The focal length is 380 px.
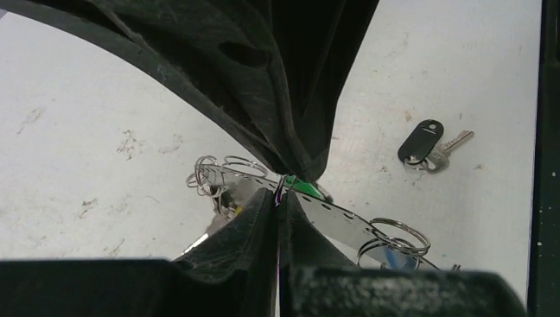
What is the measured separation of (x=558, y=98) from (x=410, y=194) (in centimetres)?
15.2

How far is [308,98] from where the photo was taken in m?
0.099

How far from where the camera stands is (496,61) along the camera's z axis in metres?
0.332

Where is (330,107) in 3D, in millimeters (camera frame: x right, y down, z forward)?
(17, -17, 121)

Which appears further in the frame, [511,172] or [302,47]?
[511,172]

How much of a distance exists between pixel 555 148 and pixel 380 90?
145 millimetres

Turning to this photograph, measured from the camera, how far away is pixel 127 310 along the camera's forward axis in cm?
3.1

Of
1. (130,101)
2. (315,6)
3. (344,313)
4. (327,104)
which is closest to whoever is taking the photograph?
(344,313)

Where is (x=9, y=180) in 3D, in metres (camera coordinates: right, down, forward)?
(-0.271, 0.022, 0.380)

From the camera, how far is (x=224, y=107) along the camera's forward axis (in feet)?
0.282

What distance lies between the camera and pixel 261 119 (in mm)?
90

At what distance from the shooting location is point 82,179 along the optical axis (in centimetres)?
36.0

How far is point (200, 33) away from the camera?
0.056 metres

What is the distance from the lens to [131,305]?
0.032 meters

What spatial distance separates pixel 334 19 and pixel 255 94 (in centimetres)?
3.0

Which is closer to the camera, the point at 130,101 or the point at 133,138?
the point at 133,138

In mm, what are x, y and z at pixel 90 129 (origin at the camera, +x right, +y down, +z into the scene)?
(-198, -30, 394)

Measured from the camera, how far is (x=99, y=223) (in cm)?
32.9

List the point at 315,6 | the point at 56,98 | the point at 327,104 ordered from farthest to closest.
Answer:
the point at 56,98
the point at 327,104
the point at 315,6

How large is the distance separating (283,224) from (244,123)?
0.031 metres

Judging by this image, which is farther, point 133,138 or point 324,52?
point 133,138

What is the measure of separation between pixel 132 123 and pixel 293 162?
0.316 metres

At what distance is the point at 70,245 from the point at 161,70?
0.991 ft
